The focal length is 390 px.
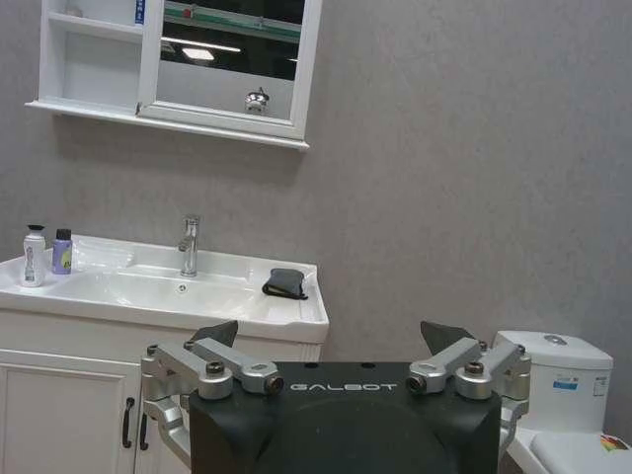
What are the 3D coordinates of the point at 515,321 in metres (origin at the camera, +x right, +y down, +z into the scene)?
(0.728, 0.290, 1.358)

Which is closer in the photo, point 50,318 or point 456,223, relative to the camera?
point 50,318

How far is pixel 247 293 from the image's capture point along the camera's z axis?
115.1 centimetres

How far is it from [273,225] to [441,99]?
67.9 cm

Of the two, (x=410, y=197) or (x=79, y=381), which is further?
(x=410, y=197)

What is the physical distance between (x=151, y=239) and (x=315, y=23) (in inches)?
32.44

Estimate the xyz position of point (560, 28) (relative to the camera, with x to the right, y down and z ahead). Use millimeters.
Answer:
(792, -672, 1210)

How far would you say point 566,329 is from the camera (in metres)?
1.369

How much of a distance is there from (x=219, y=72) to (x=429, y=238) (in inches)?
33.04

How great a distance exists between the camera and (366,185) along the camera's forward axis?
49.69 inches

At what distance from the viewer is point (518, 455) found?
117.1 centimetres

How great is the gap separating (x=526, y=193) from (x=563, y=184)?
12.9cm

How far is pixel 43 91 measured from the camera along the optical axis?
107.1 centimetres

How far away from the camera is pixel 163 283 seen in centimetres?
114.8

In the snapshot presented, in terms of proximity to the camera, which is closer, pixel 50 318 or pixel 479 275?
pixel 50 318

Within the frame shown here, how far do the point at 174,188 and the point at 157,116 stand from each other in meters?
0.234

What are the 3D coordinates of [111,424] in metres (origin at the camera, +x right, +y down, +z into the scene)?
(-0.447, 0.414, 0.856)

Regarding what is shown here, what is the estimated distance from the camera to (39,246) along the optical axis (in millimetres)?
905

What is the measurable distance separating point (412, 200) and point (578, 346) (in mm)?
752

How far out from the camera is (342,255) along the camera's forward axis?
1.296 metres

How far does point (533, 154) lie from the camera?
1273mm
